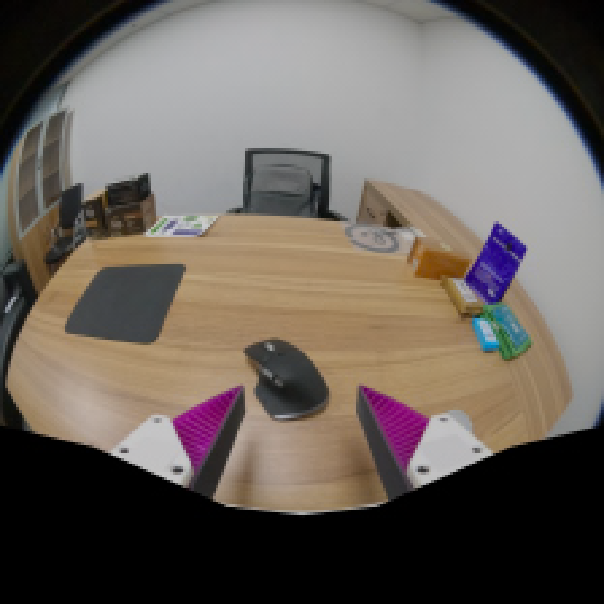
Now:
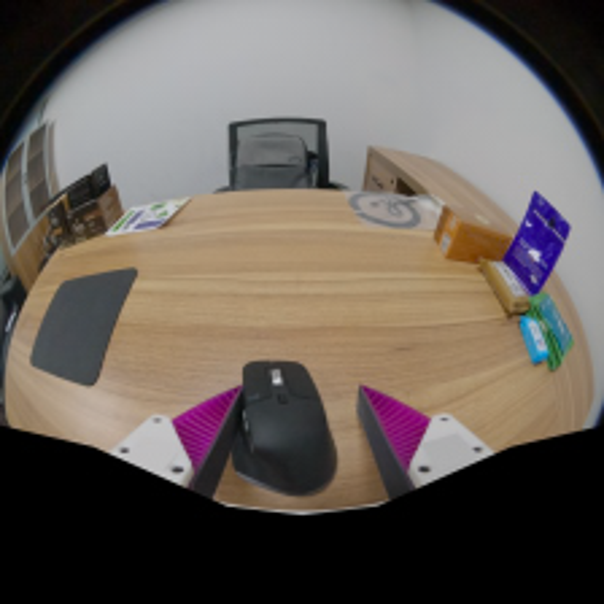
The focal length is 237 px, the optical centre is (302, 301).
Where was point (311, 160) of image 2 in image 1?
[315, 191]
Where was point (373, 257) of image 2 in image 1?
[360, 272]
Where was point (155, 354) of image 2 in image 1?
[211, 321]
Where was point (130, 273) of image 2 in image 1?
[180, 268]
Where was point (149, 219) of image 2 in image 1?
[185, 228]
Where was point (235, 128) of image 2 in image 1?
[252, 154]
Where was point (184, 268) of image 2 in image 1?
[226, 268]
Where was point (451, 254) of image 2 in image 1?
[418, 273]
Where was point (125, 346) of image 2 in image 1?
[183, 316]
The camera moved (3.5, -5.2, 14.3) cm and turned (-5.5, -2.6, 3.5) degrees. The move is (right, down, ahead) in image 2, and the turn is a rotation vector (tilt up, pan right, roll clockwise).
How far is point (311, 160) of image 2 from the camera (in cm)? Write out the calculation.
Same point in image 1: (315, 191)
Lens distortion: too large to triangulate
Depth ≈ 81.5 cm
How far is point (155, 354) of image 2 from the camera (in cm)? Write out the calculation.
Same point in image 1: (211, 321)
Lens distortion: too large to triangulate
Depth ≈ 21.6 cm
